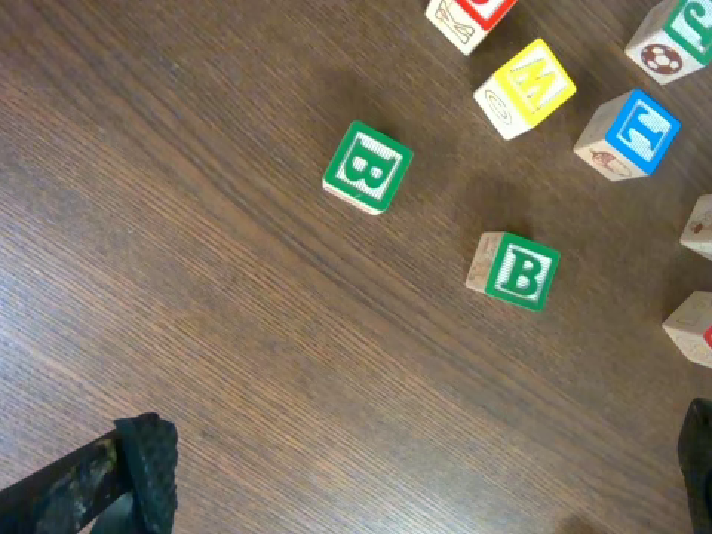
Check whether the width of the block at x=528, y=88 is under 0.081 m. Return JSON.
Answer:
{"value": true}
